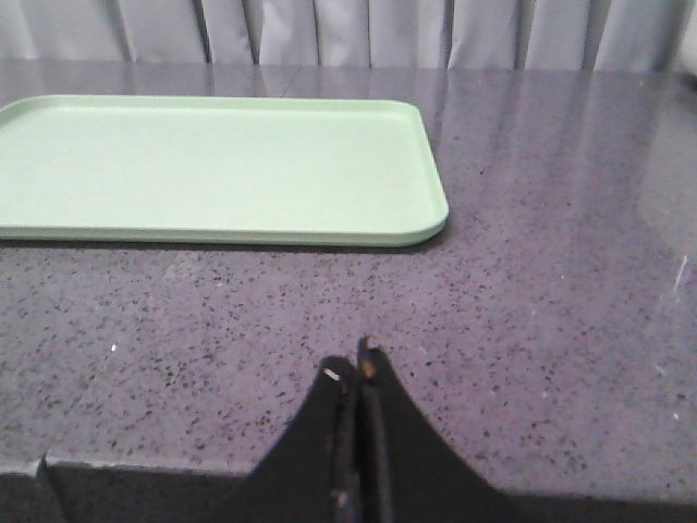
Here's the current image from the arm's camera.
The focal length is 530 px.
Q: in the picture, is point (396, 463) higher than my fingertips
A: No.
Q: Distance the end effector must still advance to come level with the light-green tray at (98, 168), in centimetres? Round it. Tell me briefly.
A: Estimated 29 cm.
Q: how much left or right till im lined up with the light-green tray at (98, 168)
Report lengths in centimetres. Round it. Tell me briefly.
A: 19 cm left, more or less.
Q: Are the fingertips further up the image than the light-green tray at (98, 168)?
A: No.
